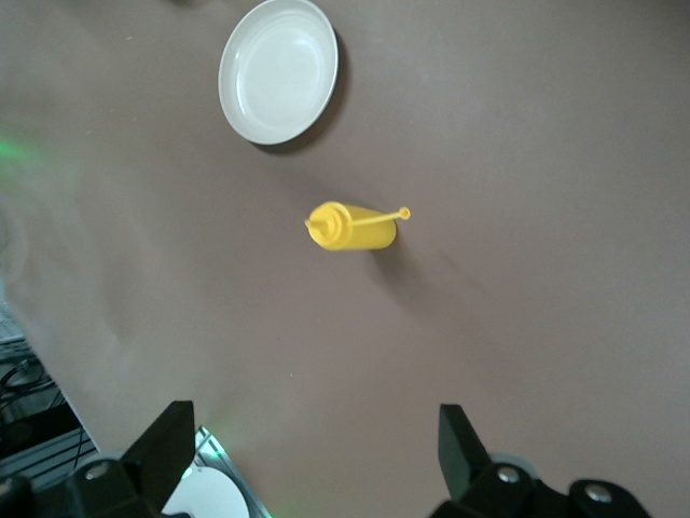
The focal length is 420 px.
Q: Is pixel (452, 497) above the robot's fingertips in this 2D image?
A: no
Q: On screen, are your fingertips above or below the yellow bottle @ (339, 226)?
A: below
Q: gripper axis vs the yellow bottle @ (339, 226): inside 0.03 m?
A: no
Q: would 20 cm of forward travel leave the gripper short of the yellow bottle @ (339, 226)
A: yes
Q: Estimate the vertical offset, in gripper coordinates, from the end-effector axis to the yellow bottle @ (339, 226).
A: 0.065 m up
